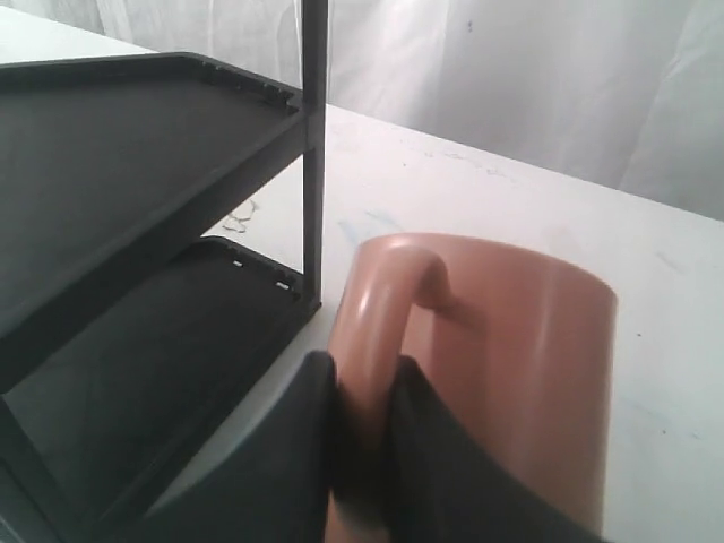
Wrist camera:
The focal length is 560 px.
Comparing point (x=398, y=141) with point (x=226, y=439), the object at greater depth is point (x=398, y=141).
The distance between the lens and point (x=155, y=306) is 16.4 in.
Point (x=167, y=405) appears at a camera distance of 14.0 in.
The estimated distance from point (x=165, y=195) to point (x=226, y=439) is 7.0 in.
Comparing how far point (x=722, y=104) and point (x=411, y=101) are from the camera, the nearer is point (x=722, y=104).
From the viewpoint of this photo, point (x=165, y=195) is 10.2 in away.
